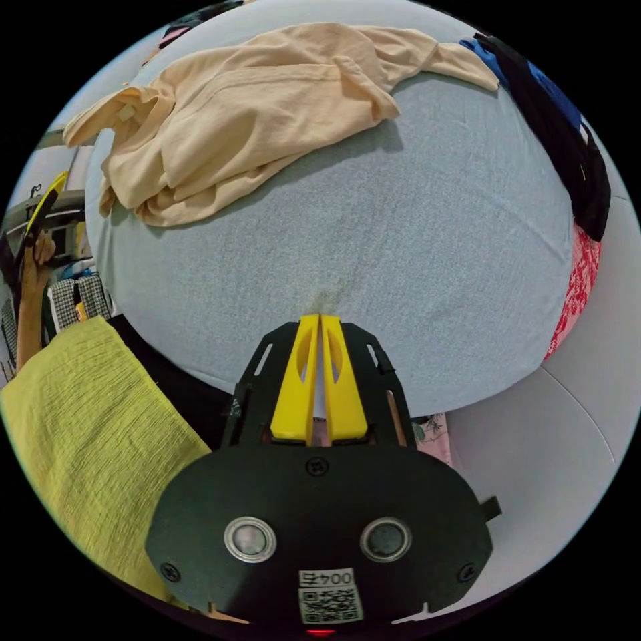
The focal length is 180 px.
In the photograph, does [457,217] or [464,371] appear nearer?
[457,217]

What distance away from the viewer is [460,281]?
0.618 ft

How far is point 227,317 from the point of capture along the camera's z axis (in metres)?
0.240

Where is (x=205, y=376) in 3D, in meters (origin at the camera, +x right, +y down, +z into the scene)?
(-0.205, 0.092, 0.289)

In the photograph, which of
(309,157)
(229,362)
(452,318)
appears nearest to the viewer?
(309,157)

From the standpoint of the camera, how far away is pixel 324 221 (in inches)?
7.27

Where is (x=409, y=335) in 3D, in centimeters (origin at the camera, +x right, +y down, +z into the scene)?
(11.5, 1.3, 22.2)

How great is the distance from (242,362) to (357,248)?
226mm

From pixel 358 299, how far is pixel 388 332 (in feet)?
0.188

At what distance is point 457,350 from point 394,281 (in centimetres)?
14.3

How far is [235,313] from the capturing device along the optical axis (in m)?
0.236

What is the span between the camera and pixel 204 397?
28.2cm

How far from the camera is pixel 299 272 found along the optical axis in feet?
0.684

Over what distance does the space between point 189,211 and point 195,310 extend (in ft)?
0.467

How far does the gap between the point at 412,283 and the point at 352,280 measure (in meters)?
0.071

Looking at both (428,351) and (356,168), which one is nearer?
(356,168)

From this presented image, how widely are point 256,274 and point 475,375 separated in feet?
1.196

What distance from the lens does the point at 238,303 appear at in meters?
0.230

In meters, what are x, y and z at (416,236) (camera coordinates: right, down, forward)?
(0.109, -0.100, 0.178)

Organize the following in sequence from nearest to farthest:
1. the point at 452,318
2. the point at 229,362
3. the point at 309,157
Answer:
the point at 309,157 → the point at 452,318 → the point at 229,362

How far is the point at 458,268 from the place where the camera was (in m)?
0.183

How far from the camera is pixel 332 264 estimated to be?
20.1cm
